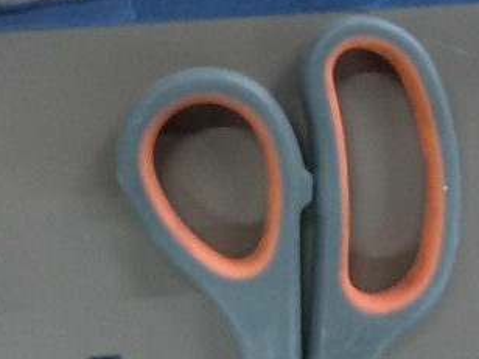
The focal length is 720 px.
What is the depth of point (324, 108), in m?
0.169
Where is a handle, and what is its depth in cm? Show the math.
Location: (355, 322)
Edge pixels: (317, 243), (457, 241)
Apparent size = sqrt((457 - 317)^2 + (243 - 241)^2) = 140 px
Real size ≈ 3.4 cm
Depth = focal length * real size / apparent size = 720 * 3.4 / 140 = 17.5 cm
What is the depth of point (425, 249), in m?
0.175
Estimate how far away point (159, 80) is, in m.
0.169
